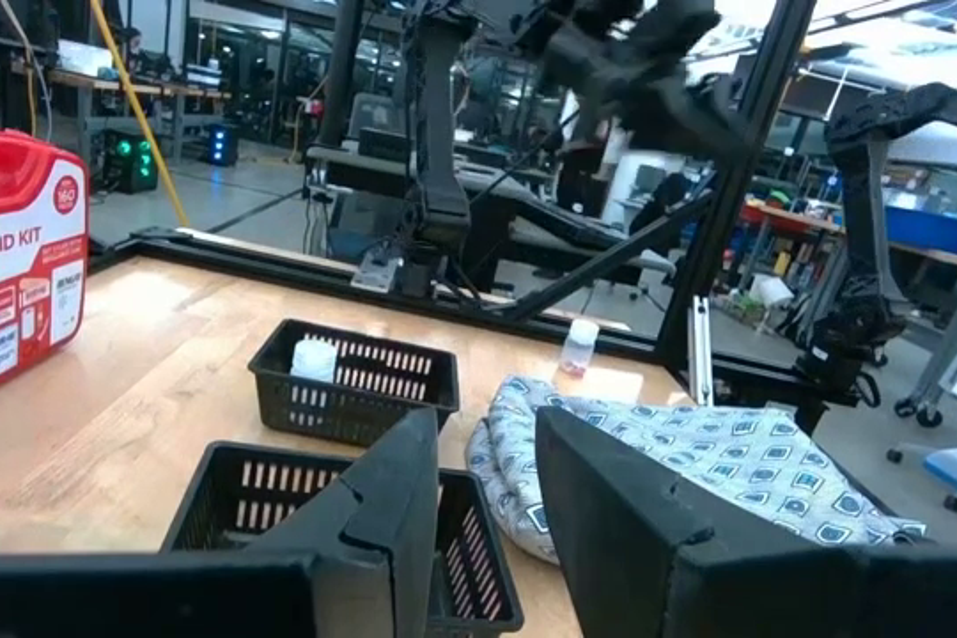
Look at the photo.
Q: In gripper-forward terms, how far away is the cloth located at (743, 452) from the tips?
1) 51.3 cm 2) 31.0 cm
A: 2
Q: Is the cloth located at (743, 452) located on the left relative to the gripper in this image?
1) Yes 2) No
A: 2
